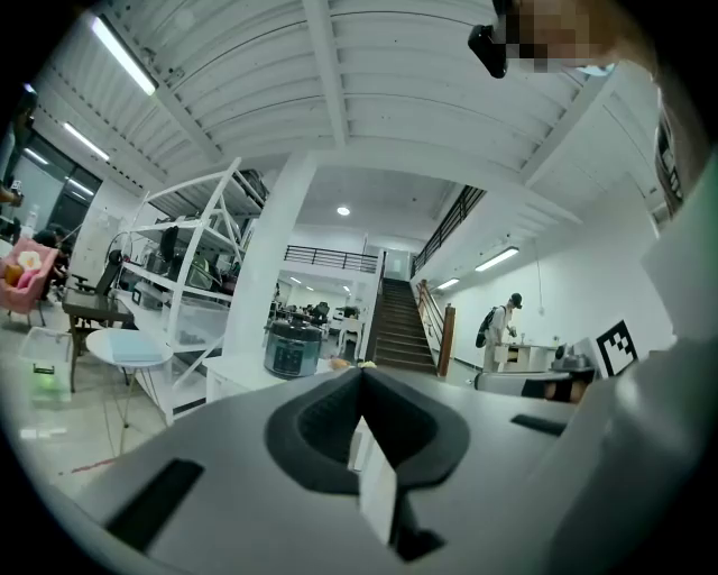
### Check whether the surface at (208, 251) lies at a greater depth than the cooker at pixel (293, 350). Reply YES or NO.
YES.

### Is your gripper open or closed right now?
I can't tell for certain from this view whether my gripper is open or closed.

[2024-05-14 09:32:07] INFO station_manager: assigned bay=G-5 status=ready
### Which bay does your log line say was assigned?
The log line says the assigned bay was G-5.

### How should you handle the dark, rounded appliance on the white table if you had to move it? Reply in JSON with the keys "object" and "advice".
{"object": "dark rounded appliance", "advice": "Check that it is unplugged and cool, then support it firmly from both sides and keep it upright while moving it slowly."}

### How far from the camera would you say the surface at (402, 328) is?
Depth: 402 cm.

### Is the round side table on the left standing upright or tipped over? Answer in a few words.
Standing upright

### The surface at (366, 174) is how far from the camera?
Close to 533 cm.

